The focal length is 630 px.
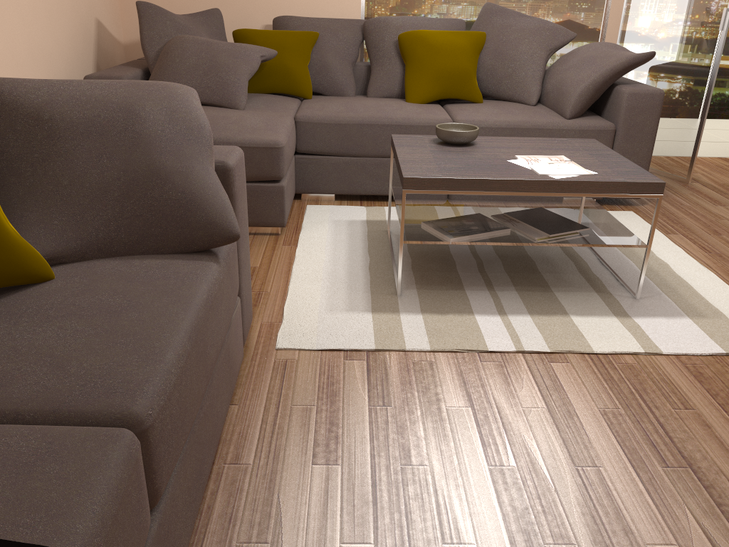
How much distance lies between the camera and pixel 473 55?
14.4 feet

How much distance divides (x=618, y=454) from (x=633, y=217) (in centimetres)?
243

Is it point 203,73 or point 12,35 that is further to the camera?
point 203,73

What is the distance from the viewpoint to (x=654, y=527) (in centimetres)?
165

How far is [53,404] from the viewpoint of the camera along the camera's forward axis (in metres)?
1.16

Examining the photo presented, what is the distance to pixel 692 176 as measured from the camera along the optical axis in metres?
4.94

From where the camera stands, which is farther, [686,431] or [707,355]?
[707,355]

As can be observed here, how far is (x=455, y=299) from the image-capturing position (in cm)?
283

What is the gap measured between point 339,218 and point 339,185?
34cm

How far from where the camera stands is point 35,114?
1721mm

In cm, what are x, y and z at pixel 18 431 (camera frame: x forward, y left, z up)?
(108, 59, -27)

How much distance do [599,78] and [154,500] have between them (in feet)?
12.0

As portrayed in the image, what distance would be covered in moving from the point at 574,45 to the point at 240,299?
4150 millimetres

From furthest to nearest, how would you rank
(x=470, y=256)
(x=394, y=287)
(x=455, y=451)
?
(x=470, y=256) → (x=394, y=287) → (x=455, y=451)

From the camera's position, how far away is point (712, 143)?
611 cm

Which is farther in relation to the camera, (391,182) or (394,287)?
(391,182)

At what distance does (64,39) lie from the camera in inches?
158

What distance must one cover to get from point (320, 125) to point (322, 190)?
417 millimetres

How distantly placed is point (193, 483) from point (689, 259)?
287cm

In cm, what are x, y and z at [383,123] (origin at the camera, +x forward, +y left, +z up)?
(391, -12, 93)

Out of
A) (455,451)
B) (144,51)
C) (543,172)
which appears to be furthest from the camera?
(144,51)

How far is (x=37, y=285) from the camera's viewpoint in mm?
1546

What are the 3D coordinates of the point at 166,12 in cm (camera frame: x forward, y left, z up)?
(422, 133, 174)
